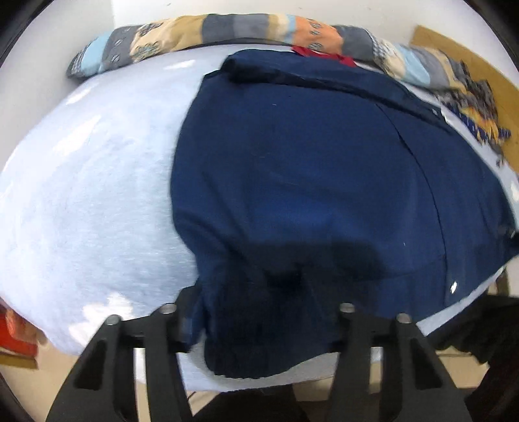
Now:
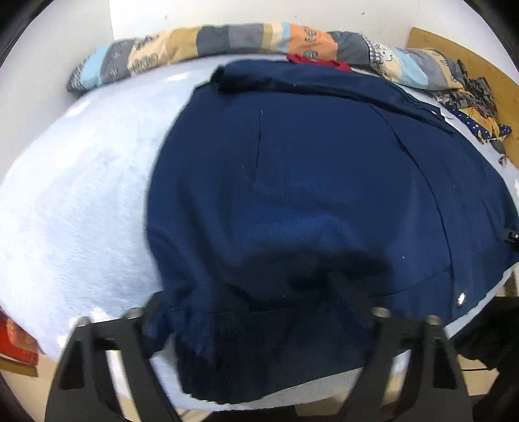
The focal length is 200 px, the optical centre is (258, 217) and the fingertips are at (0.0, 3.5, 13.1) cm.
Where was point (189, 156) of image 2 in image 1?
[210, 145]
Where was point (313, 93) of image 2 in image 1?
[321, 87]
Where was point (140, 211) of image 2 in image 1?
[161, 195]
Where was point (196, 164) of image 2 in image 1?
[217, 152]
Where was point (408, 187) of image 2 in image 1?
[407, 182]
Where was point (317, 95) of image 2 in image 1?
[324, 90]
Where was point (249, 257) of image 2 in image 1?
[272, 240]
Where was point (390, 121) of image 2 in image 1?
[392, 118]
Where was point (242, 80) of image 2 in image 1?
[252, 72]
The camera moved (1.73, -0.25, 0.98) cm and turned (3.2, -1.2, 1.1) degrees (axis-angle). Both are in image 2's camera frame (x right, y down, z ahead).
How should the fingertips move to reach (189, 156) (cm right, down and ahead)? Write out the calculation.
In image 1: (210, 145)
Lens distortion: too large to triangulate
Depth by eye ≈ 14.9 cm
Right of the camera ≈ -5.6 cm
Down from the camera ≈ -4.8 cm
Offset = (right, down, depth) − fingertips = (-5.6, -4.8, 14.9) − (0.0, 3.5, 13.1) = (-5.6, -8.3, 1.8) cm
Between the fingers? no
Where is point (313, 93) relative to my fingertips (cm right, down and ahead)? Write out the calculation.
In image 1: (321, 87)
Lens distortion: too large to triangulate
Depth by eye ≈ 24.0 cm
Right of the camera ≈ 7.9 cm
Down from the camera ≈ -17.8 cm
Offset = (right, down, depth) − fingertips = (7.9, -17.8, 24.0) − (0.0, 3.5, 13.1) = (7.9, -21.3, 10.9) cm
Between the fingers? no
